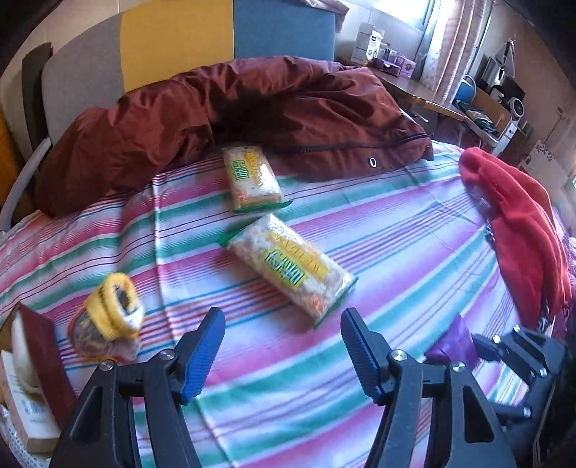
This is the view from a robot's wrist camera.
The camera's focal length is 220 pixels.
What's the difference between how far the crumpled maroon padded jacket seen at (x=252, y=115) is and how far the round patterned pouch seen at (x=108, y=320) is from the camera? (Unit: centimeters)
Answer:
13.4 cm
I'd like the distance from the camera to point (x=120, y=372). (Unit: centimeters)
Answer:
6.1 cm
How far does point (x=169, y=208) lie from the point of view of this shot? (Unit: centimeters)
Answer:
20.6 cm
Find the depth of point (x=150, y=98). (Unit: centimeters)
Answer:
15.0 cm
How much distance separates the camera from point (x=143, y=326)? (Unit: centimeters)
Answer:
14.5 cm
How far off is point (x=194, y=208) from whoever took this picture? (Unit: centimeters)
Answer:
20.9 cm
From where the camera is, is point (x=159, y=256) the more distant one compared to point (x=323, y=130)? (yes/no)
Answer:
no
